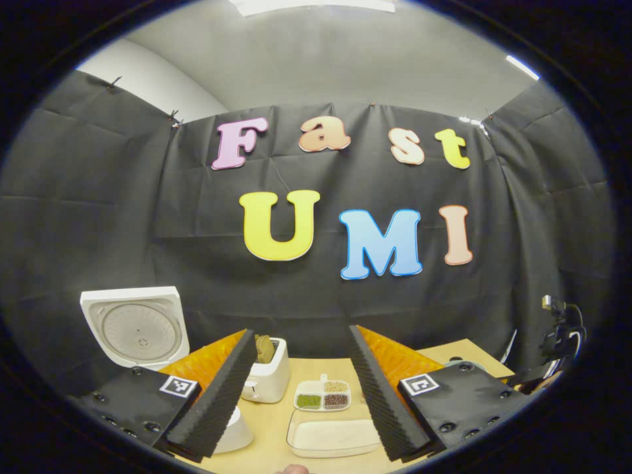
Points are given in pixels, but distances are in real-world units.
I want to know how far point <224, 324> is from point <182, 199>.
0.724 m
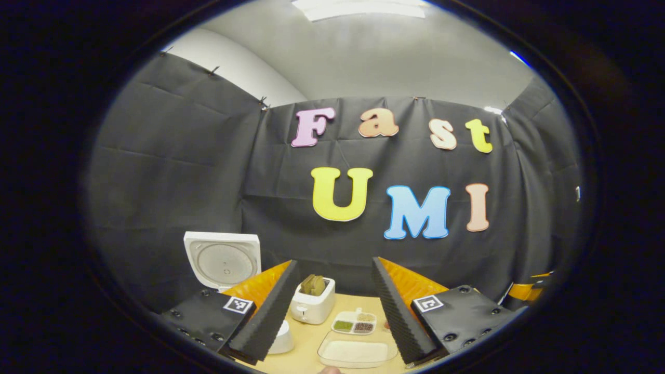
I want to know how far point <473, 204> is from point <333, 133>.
0.983 m
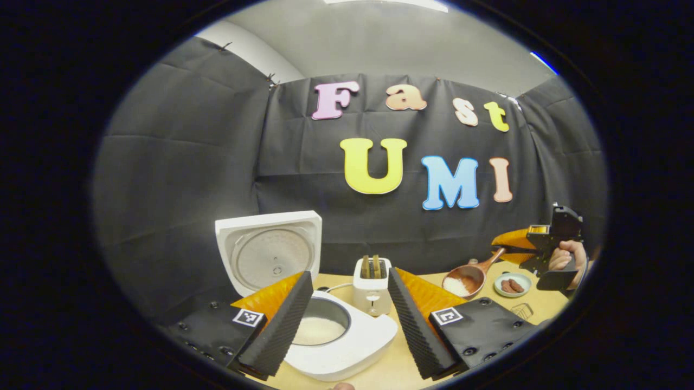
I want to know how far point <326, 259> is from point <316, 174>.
0.533 m
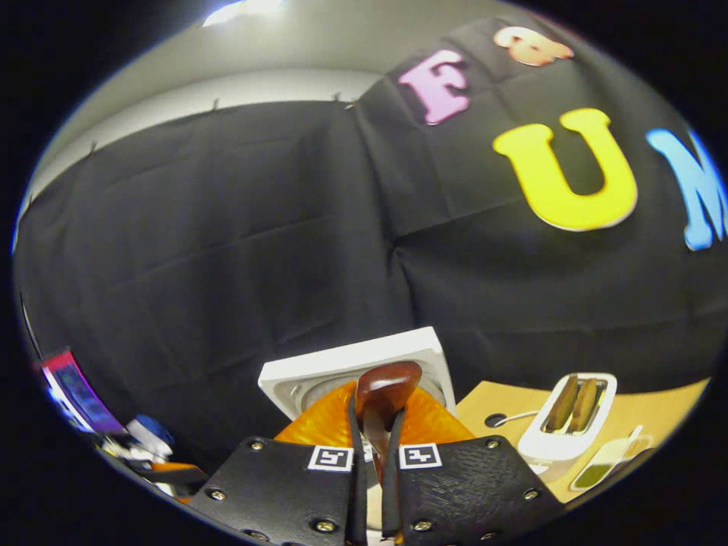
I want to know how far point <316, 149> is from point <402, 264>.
0.651 m
